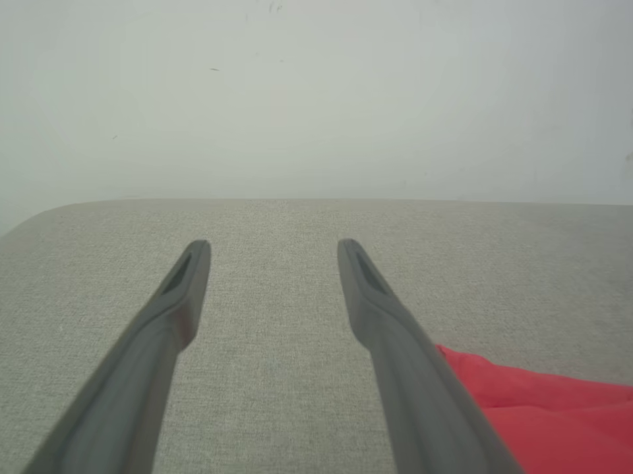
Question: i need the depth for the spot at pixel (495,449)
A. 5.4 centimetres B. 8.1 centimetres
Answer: A. 5.4 centimetres

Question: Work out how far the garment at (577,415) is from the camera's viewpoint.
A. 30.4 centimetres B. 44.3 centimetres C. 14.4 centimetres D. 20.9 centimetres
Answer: D. 20.9 centimetres

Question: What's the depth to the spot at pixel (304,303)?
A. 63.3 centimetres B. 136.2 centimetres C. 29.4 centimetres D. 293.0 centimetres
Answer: C. 29.4 centimetres

